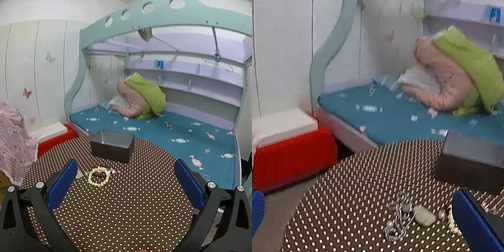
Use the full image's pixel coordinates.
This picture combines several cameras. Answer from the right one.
The estimated depth of the dark grey open box @ 472,164 from the camera is 1.3 feet.
The estimated depth of the pale stone pendant @ 424,216 from the camera is 1.2 feet.
The estimated depth of point 414,19 from the camera is 6.4 feet.
The estimated depth of point 378,65 from the camera is 6.2 feet.
The estimated depth of point 447,26 from the camera is 6.2 feet.
The estimated depth of point 327,22 from the camera is 4.8 feet.
In camera coordinates, point 252,200 has a depth of 0.3 feet.
